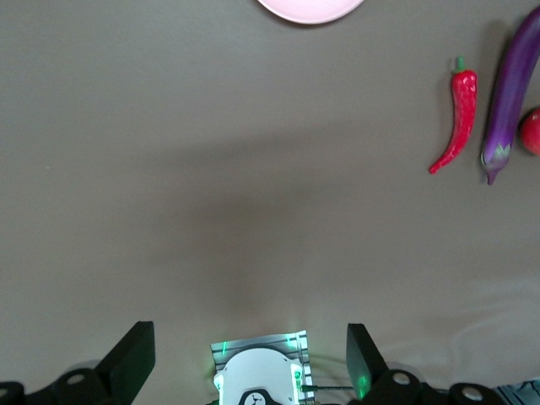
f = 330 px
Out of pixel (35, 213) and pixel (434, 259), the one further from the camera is pixel (434, 259).
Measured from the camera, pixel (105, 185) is 50.5 cm away.
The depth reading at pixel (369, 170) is 52.9 cm.
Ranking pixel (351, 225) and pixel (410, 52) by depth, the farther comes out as pixel (351, 225).
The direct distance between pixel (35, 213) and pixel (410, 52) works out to 62.1 cm.
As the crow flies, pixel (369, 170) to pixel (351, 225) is 10.0 cm.
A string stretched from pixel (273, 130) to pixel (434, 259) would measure 38.7 cm.
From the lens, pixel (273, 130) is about 49.2 cm away.
